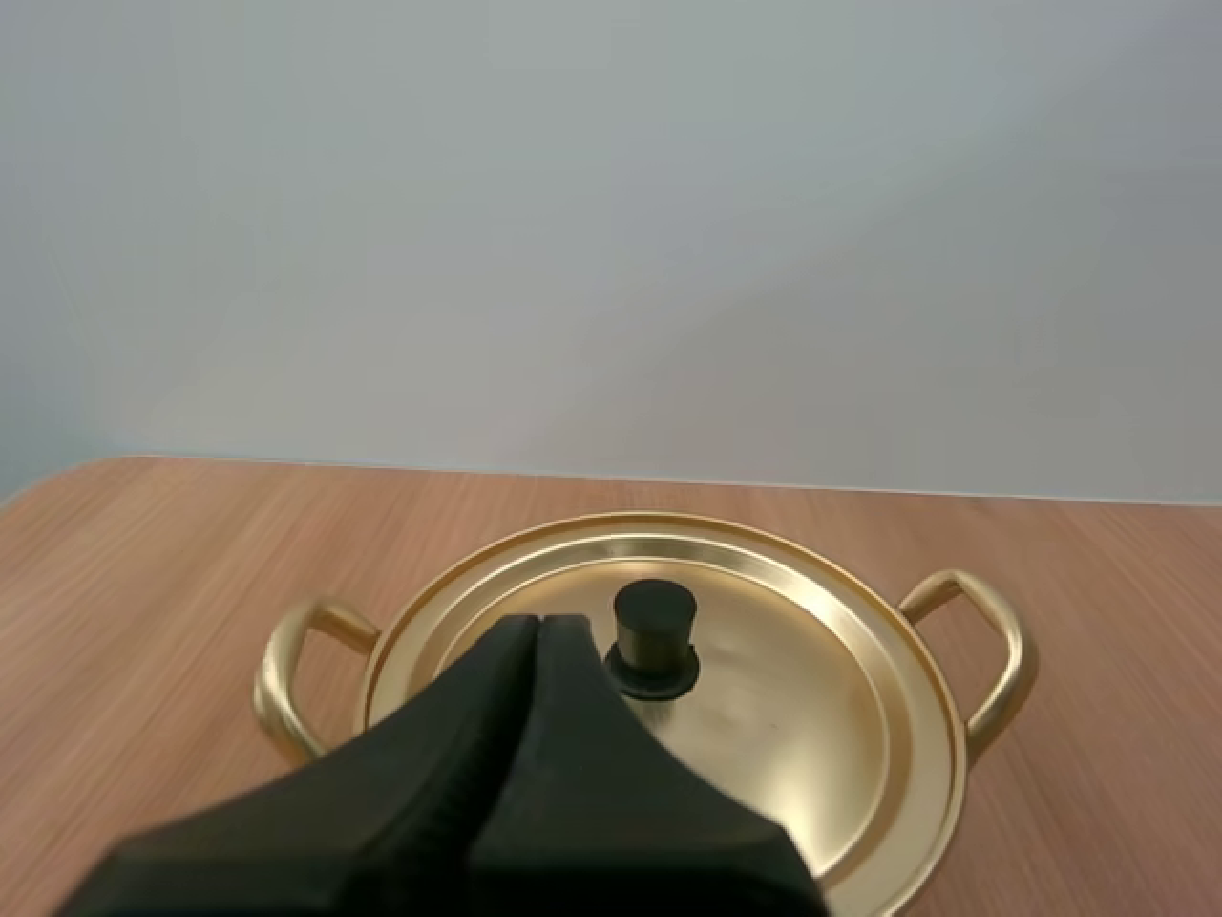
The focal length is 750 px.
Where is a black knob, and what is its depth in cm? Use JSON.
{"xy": [652, 660], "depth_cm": 20.4}
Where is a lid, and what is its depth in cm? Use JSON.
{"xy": [816, 715], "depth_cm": 20.9}
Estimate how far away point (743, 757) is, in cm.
19.6
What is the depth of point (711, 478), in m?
0.449
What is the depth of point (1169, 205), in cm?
36.0
